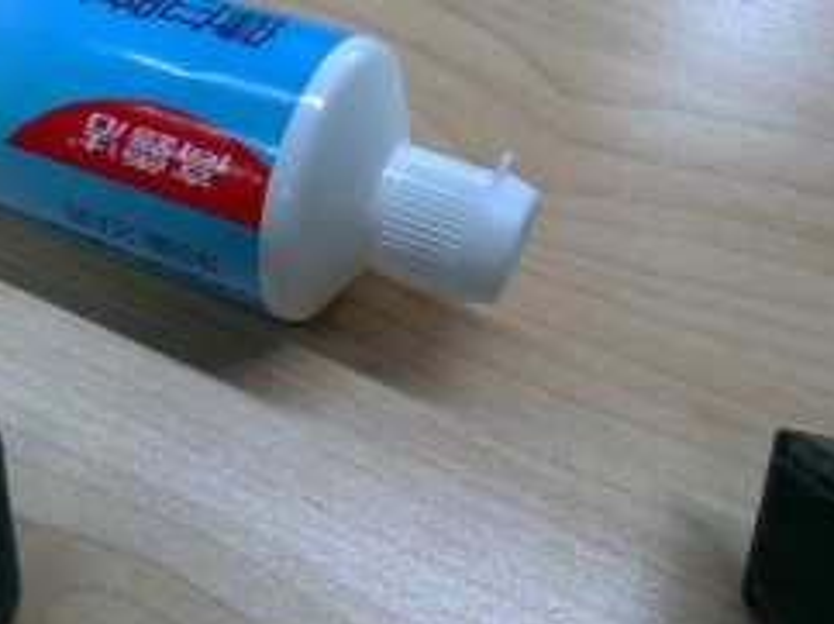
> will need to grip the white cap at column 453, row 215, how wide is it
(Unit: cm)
1.9cm
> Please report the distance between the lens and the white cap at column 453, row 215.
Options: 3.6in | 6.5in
3.6in
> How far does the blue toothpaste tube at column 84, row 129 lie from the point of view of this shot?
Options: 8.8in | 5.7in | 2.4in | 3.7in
3.7in
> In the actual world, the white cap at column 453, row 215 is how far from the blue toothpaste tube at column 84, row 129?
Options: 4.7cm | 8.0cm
4.7cm
